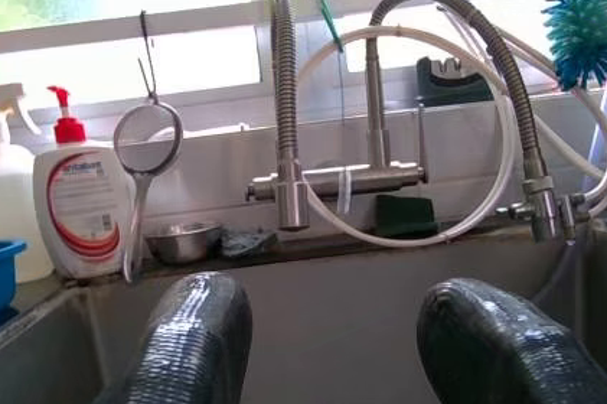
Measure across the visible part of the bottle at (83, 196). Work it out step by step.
Real size: about 15.2 cm
Opposite edges: (83, 124), (83, 277)
Size in the image = 277 - 124 = 153 px
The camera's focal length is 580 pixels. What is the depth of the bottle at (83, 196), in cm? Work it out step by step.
Depth = focal length * real size / size in the image = 580 * 15.2 / 153 = 57.6 cm
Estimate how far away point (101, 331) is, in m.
0.588
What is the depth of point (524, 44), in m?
0.488
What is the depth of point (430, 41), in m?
0.553
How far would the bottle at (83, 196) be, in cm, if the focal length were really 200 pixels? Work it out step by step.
Depth = focal length * real size / size in the image = 200 * 15.2 / 153 = 19.9 cm
